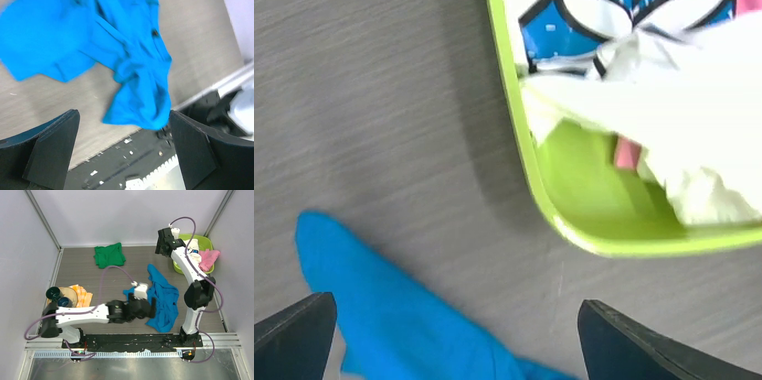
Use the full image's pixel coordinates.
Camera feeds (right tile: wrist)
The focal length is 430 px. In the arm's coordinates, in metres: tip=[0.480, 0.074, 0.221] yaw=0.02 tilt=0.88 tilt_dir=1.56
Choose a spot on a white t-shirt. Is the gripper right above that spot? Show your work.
White t-shirt: at (703, 124)
Spot straight below the gripper: (447, 279)
Error right in the picture ≈ 0.160 m
Error up in the picture ≈ 0.105 m
Picture right, in the arm's axes = (cos(yaw), sin(yaw)) = (cos(0.02), sin(0.02)) = (1.000, 0.020)
Picture up, in the arm's axes = (-sin(yaw), cos(yaw)) = (-0.020, 1.000)
Move = error right × picture right + error up × picture up = 0.160 × (1.000, 0.020) + 0.105 × (-0.020, 1.000) = (0.158, 0.108) m
New position = tip + move = (0.480, 0.074) + (0.158, 0.108) = (0.638, 0.182) m
Distance to move = √(0.158² + 0.108²) = 0.191 m
Lined up (within 0.02 m)? 0.191 ≥ 0.02, so no
